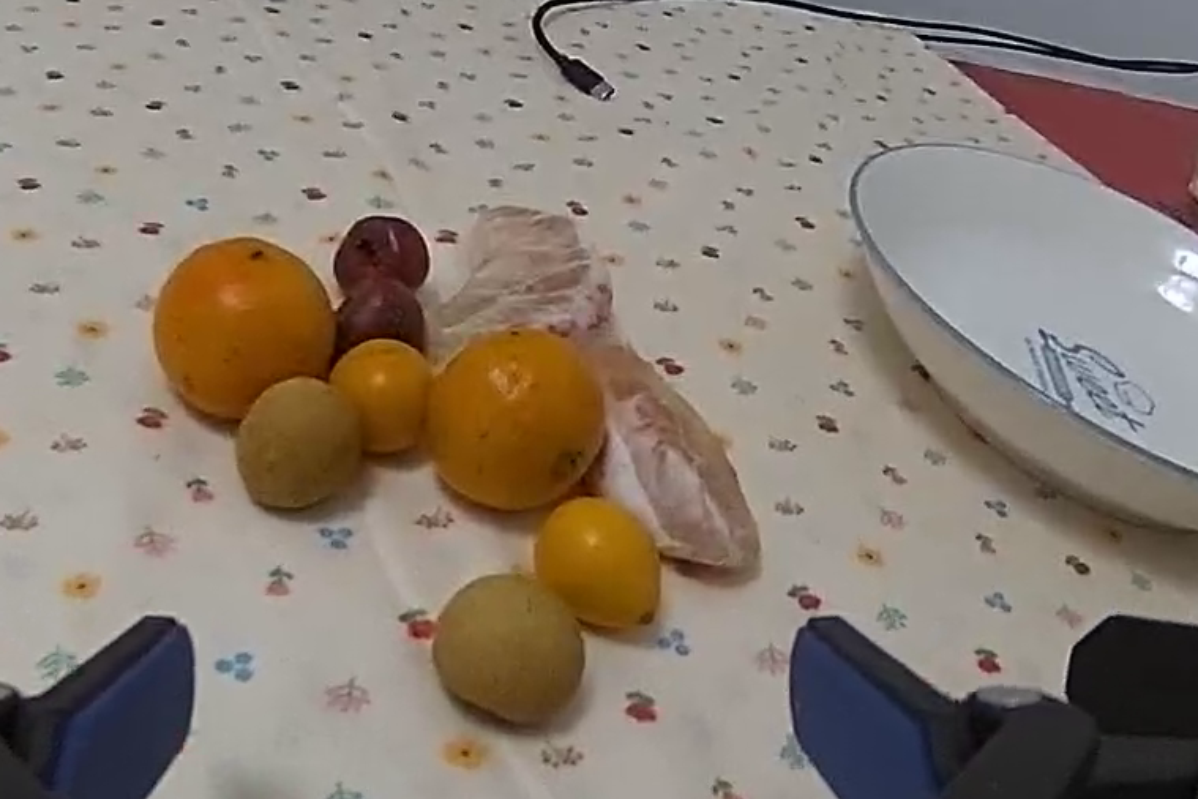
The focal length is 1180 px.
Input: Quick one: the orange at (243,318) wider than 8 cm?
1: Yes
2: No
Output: 2
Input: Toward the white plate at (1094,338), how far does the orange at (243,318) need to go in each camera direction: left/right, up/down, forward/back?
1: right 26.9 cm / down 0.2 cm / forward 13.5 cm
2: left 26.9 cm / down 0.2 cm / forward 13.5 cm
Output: 1
